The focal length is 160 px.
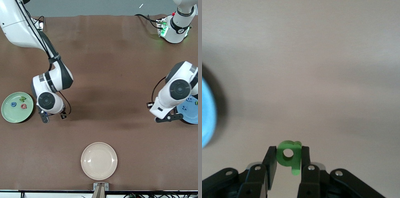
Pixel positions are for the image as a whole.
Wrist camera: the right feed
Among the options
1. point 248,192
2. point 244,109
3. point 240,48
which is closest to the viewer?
point 248,192

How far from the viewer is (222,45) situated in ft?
0.88

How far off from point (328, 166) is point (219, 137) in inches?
8.83

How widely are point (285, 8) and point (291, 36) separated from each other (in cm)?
4.2

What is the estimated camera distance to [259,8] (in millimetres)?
248

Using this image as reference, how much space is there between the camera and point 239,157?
326mm

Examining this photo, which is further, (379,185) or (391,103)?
(379,185)

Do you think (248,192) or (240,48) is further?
(240,48)

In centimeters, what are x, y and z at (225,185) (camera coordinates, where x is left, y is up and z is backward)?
(4.8, -5.5, -10.0)

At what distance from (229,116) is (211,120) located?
0.03 m

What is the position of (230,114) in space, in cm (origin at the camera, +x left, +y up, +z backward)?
(13.5, -3.0, -30.1)

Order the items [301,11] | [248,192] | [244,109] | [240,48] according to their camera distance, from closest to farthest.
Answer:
[248,192], [301,11], [240,48], [244,109]

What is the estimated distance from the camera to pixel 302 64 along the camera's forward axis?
0.27m

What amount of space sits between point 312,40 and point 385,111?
0.17 m

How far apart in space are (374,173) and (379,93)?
157mm

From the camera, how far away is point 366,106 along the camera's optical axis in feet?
0.90

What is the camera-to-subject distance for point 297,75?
27.0 cm

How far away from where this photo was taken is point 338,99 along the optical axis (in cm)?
27.4

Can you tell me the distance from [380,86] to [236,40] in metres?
0.25

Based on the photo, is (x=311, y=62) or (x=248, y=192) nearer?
(x=248, y=192)

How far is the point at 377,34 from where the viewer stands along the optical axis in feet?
0.80

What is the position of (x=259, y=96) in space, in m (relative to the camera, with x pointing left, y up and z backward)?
(0.075, 0.004, -0.286)

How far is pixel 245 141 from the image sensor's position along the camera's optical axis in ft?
1.03
